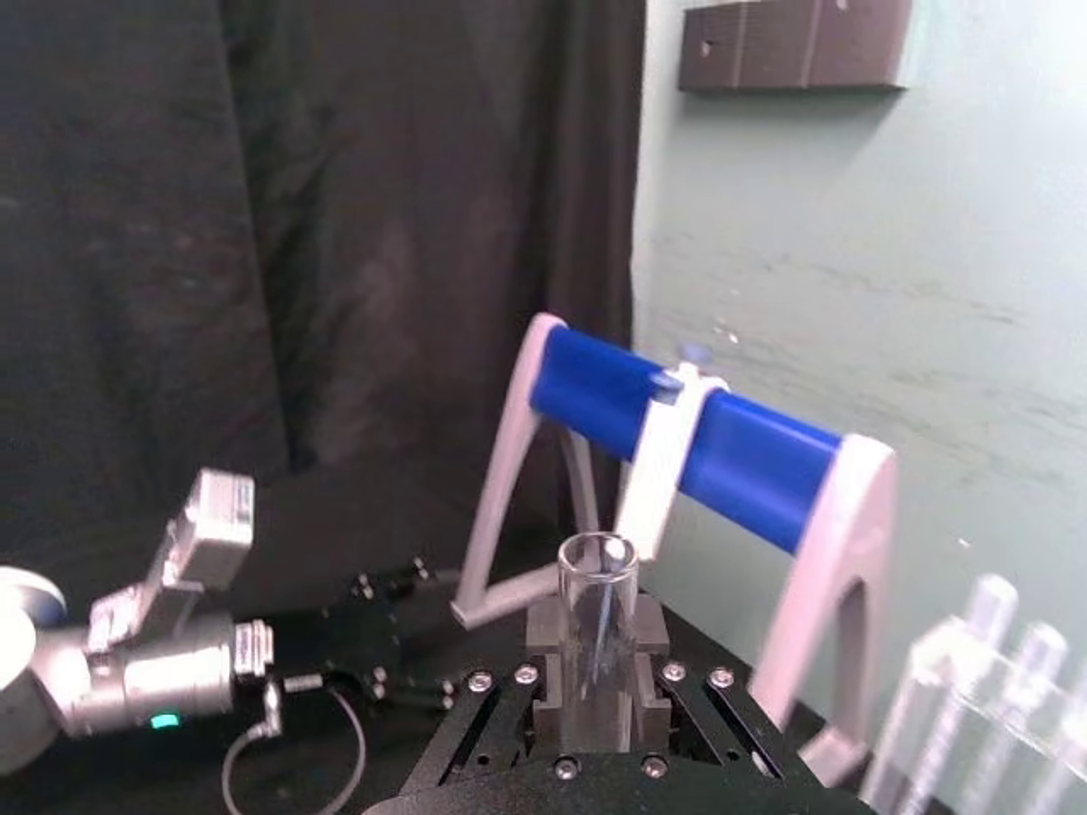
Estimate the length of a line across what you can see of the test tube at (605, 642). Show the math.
Real size ≈ 1.6 cm
Edge pixels: (561, 642), (634, 642)
Size in pixels = 634 − 561 = 73 px
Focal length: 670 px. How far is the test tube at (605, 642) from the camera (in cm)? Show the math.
Distance from the camera = focal length × real size / size in pixels = 670 × 1.6 / 73 = 14.7 cm
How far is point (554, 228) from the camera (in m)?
0.881
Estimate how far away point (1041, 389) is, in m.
0.602
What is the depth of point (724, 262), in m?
0.834
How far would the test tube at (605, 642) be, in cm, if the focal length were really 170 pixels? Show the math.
Distance from the camera = focal length × real size / size in pixels = 170 × 1.6 / 73 = 3.7 cm
